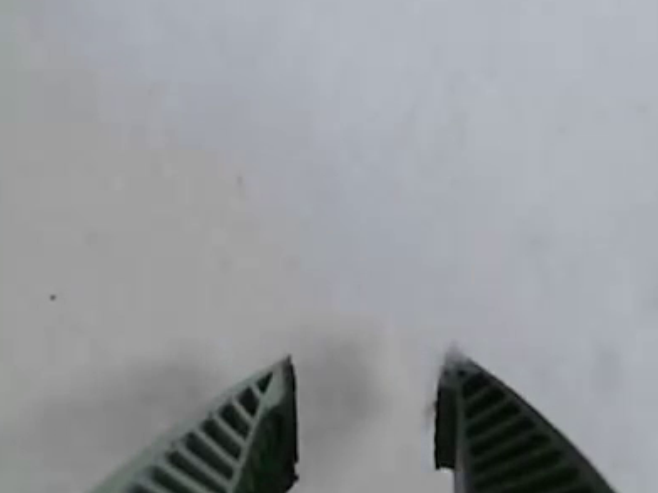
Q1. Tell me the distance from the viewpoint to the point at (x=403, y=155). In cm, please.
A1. 15.8 cm

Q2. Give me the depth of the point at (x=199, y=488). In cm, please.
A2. 9.9 cm

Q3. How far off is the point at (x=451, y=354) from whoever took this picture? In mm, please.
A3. 159 mm

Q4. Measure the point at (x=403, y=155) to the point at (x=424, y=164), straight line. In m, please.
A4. 0.005 m

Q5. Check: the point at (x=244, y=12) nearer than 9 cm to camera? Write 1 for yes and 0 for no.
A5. 0

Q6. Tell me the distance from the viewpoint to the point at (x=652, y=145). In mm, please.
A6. 164 mm

